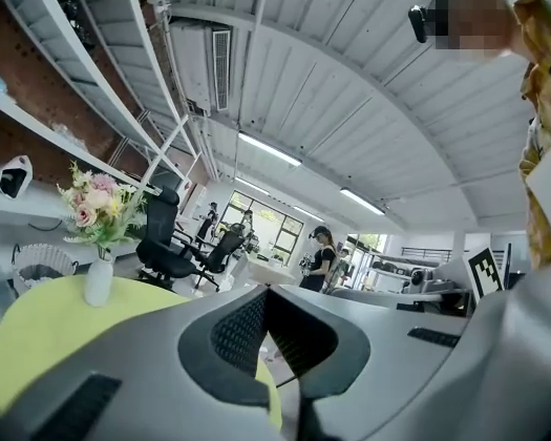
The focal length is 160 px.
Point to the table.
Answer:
(43, 321)

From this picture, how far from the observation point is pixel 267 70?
1609 mm

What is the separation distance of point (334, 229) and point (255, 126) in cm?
419.8

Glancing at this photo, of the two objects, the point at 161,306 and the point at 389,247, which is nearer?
the point at 161,306

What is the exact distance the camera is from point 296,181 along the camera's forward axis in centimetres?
448.1

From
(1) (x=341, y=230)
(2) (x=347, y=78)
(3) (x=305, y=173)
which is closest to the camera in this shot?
(2) (x=347, y=78)

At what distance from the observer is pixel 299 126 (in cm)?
246.8

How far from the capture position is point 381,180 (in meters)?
2.931

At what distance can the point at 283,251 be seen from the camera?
4.911 m

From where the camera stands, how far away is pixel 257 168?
184.40 inches

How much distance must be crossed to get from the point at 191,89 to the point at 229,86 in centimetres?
61.2

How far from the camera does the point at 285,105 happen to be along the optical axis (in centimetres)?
212.3

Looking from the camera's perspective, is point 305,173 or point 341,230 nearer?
point 305,173

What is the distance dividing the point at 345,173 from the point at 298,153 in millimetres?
1116

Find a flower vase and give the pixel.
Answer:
(98, 281)

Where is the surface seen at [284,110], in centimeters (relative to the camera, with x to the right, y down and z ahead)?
(17.1, -175.5, 222.7)

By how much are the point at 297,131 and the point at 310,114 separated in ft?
1.581

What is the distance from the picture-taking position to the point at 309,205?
505.1cm

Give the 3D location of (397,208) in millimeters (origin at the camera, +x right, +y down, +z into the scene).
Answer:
(3113, -273, 3549)
